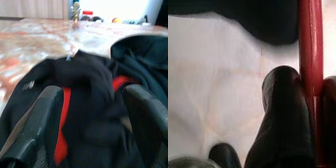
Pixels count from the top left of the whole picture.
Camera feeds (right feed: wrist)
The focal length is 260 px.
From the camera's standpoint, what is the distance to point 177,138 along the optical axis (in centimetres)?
62.9

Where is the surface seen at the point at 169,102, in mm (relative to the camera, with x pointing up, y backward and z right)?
(-44, -636, -193)

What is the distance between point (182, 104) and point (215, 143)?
122 mm

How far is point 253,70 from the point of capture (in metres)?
0.638

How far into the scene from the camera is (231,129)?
628 millimetres

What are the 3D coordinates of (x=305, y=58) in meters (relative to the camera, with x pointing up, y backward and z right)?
(0.009, -0.090, 0.019)

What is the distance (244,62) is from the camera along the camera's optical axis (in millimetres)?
640

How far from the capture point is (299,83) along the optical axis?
0.287 ft

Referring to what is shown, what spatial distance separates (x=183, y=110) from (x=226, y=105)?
0.102 m

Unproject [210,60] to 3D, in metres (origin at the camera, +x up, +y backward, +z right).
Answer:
(0.056, -0.642, -0.099)

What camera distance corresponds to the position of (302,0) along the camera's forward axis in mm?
86

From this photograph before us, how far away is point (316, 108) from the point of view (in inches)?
3.40

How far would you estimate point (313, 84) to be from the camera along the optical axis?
8.8 cm

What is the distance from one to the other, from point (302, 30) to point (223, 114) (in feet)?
1.827

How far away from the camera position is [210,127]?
2.066ft
